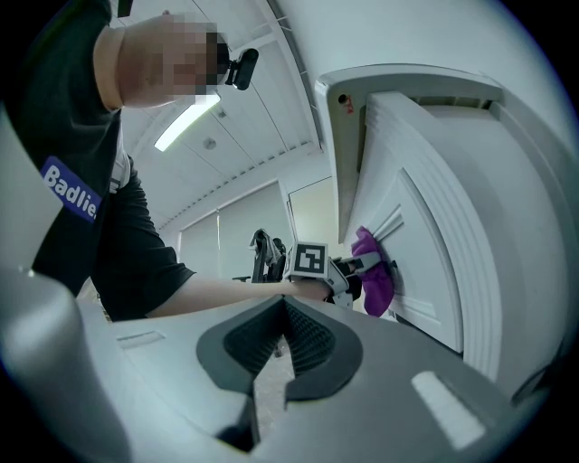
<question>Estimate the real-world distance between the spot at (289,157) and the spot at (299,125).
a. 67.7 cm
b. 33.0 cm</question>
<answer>a.</answer>
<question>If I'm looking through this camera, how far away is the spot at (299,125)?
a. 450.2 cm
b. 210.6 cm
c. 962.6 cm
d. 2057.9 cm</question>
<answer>b.</answer>
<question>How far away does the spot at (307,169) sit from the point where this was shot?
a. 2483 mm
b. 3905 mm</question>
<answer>a.</answer>
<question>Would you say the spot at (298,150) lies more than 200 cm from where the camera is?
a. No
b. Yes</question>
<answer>b.</answer>
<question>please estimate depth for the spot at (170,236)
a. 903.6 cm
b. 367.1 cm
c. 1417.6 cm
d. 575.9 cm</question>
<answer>b.</answer>
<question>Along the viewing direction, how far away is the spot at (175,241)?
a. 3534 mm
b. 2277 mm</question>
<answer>a.</answer>
